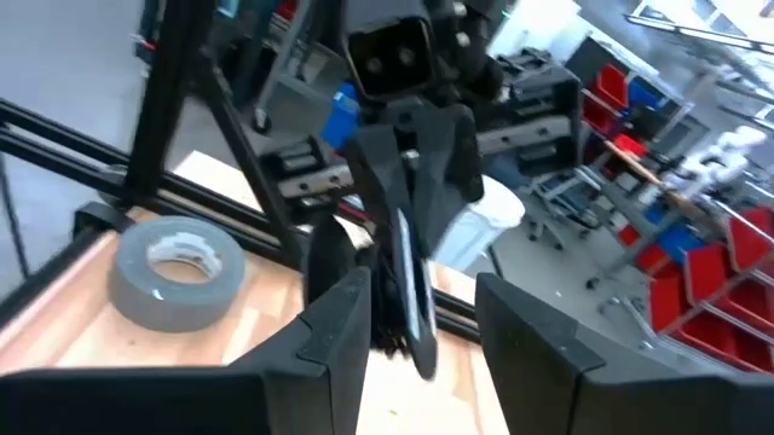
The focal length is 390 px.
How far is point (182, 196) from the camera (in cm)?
56.2
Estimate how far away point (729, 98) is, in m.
4.057
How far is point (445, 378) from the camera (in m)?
0.570
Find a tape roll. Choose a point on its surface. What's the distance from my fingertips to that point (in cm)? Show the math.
Where the fingertips would meet: pixel (426, 286), depth ≈ 10.9 cm
Tape roll: pixel (171, 306), depth ≈ 39.0 cm
Forward = object depth - fingertip depth = 39.0 - 10.9 = 28.1 cm
Right of the fingertips ≈ -23.0 cm
Down from the fingertips ≈ 6.9 cm
Straight-line distance = sqrt(forward^2 + right^2 + down^2) = sqrt(28.1^2 + (-23.0)^2 + 6.9^2) = 37.0 cm
